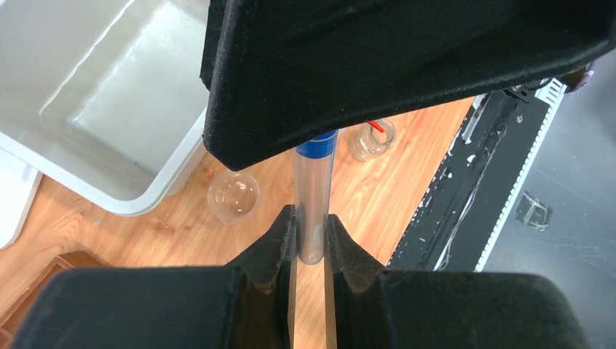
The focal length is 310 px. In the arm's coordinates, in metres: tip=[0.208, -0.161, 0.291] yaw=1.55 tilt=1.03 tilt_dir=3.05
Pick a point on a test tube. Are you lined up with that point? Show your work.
Test tube: at (313, 154)
Spot straight below the gripper: (312, 216)
Offset right in the picture ≈ -0.006 m
Offset up in the picture ≈ 0.016 m
Picture right, in the arm's axes = (cos(yaw), sin(yaw)) = (cos(1.55), sin(1.55)) = (0.021, 1.000)
Picture up, in the arm's axes = (-sin(yaw), cos(yaw)) = (-1.000, 0.021)
Move = offset right * picture right + offset up * picture up = -0.006 * (0.021, 1.000) + 0.016 * (-1.000, 0.021) = (-0.016, -0.006) m
New position = tip + move = (0.208, -0.161) + (-0.016, -0.006) = (0.192, -0.167) m
Distance to move = sqrt((-0.016)^2 + (-0.006)^2) = 0.017 m
Lined up (within 0.02 m)? 0.017 < 0.02, so yes
